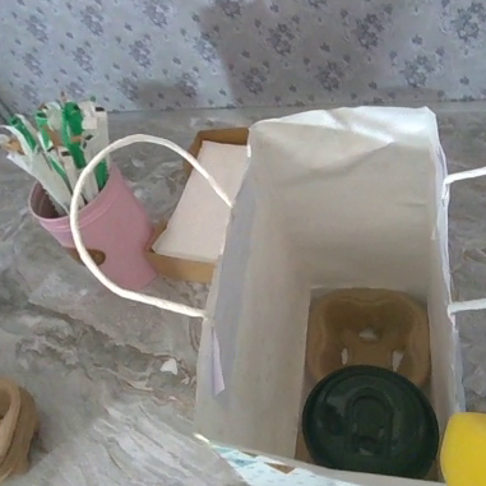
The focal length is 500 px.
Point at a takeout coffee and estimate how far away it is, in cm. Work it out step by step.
Pixel: (370, 420)
Endpoints: (302, 411), (438, 427)
Span in pixels = sqrt((438 - 302)^2 + (427 - 411)^2) = 137 px
True span ≈ 8.8 cm
Distance = focal length * true span / span in pixels = 500 * 8.8 / 137 = 32.1 cm
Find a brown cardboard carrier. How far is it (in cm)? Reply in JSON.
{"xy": [370, 328], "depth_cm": 49.6}
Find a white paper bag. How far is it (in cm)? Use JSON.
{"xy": [343, 188], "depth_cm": 36.8}
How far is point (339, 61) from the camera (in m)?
0.682
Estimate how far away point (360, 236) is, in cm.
41.4
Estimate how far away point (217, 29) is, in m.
0.706
